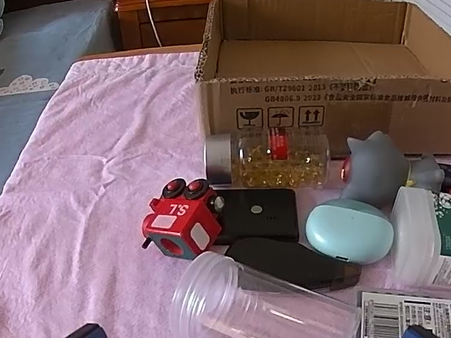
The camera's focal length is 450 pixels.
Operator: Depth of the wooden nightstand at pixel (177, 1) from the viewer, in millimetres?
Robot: approximately 928 mm
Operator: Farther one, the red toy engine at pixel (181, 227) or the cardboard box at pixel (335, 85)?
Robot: the cardboard box
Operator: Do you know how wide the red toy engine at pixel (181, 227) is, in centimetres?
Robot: approximately 4.9 cm
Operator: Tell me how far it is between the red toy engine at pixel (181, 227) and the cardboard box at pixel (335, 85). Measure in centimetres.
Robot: approximately 15.9 cm
